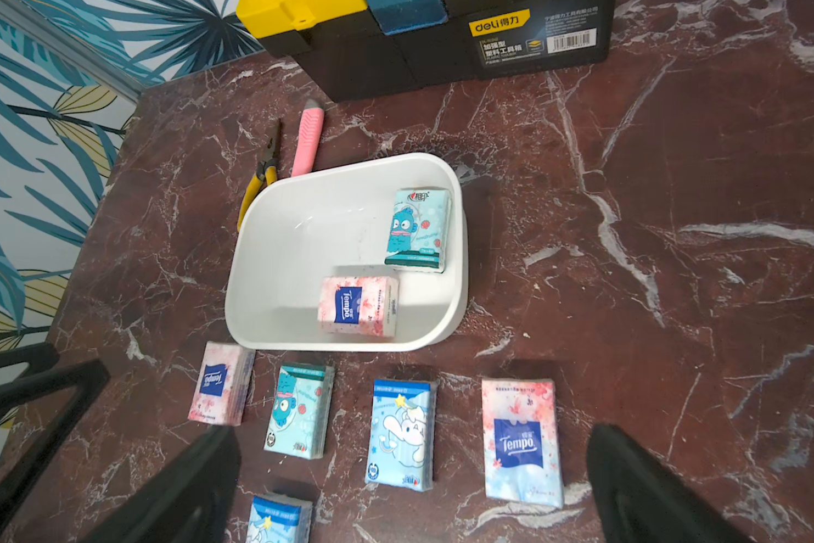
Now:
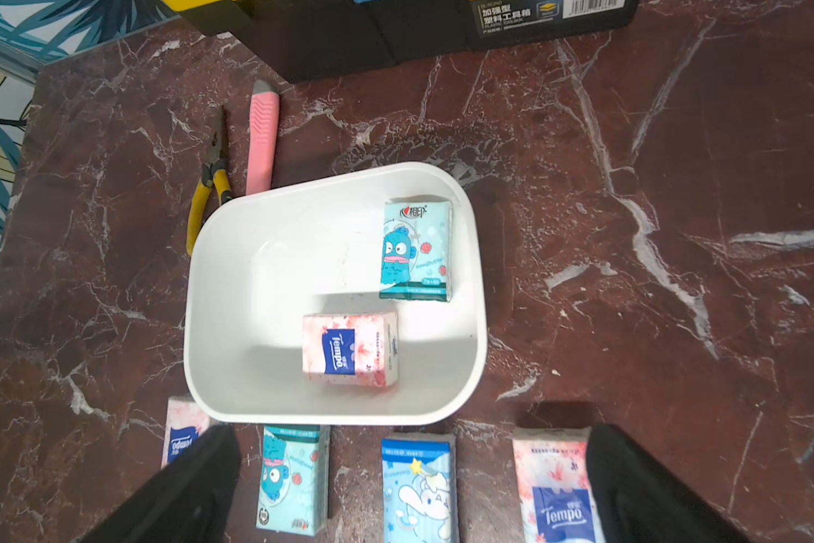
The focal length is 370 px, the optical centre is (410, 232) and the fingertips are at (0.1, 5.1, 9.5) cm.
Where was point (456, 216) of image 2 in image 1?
[452, 201]
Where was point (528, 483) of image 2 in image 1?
[491, 416]
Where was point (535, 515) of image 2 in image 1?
[494, 443]
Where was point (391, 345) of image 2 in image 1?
[390, 303]
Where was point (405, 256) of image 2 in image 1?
[408, 230]
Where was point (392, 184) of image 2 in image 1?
[403, 171]
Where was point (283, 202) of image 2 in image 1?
[316, 184]
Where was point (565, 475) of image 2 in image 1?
[522, 409]
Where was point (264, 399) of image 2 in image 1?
[284, 337]
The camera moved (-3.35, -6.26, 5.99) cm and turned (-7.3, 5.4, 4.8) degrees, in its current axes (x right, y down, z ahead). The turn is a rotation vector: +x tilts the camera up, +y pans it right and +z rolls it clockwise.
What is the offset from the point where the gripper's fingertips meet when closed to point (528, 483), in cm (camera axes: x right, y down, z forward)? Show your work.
Match in image 1: (491, 416)
Lens distortion: small
Without the rotation = (491, 416) rotated by (7.3, -5.4, -4.8) degrees = (464, 353)
Disparity in y = 353 - 483 = -130 px
Pixels from centre = 353 - 232 = 121 px
Depth = (focal length * move down - pixels from centre * move ahead) / disparity = (370 * (-6.26) - 121 * 5.99) / (-130) = (-2316.2 - 724.79) / (-130) = -3040.99 / (-130) = 23.4 cm
Right of the camera ≈ 7.5 cm
Down from the camera ≈ 14.8 cm
Offset = (right, down, depth) - fingertips = (7.5, 14.8, 23.4) - (0.1, 5.1, 9.5) = (7.4, 9.7, 13.9) cm
Between the fingers? no
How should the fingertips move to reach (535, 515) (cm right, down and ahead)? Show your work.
Match in image 1: (494, 443)
Lens distortion: small
Without the rotation = (494, 443) rotated by (7.3, -5.4, -4.8) degrees = (468, 376)
Disparity in y = 376 - 515 = -139 px
Pixels from centre = 376 - 232 = 144 px
Depth = (focal length * move down - pixels from centre * move ahead) / disparity = (370 * (-6.26) - 144 * 5.99) / (-139) = (-2316.2 - 862.56) / (-139) = -3178.76 / (-139) = 22.9 cm
Right of the camera ≈ 7.8 cm
Down from the camera ≈ 16.4 cm
Offset = (right, down, depth) - fingertips = (7.8, 16.4, 22.9) - (0.1, 5.1, 9.5) = (7.7, 11.3, 13.4) cm
Between the fingers? no
